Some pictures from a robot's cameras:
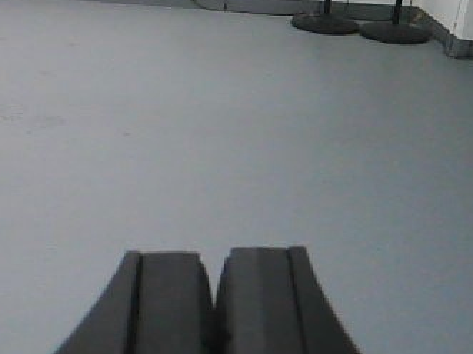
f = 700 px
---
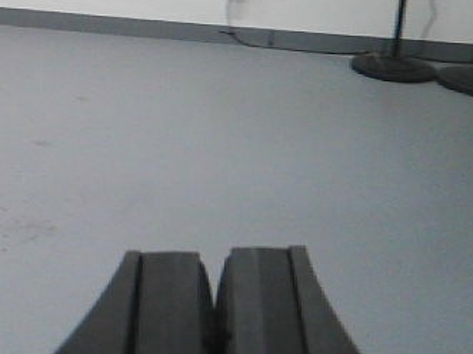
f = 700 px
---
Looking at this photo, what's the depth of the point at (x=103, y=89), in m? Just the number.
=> 2.83
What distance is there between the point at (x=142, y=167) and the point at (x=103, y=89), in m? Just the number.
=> 0.72
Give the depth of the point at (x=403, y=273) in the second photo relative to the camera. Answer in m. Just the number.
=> 1.84
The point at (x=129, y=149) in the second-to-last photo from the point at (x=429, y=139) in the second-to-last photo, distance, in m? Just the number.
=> 1.10
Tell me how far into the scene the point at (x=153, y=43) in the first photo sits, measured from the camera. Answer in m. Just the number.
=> 3.44
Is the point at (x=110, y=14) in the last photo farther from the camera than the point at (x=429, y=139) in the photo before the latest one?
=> Yes
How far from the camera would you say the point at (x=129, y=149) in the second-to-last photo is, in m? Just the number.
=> 2.34
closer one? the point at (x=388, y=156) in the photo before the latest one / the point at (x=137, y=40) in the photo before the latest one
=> point at (x=388, y=156) in the photo before the latest one
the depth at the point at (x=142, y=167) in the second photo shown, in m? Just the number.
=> 2.23
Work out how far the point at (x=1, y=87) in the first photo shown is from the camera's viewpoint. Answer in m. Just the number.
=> 2.75
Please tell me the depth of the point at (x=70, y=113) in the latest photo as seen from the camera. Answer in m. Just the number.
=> 2.57
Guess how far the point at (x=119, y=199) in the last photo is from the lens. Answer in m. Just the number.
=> 2.04
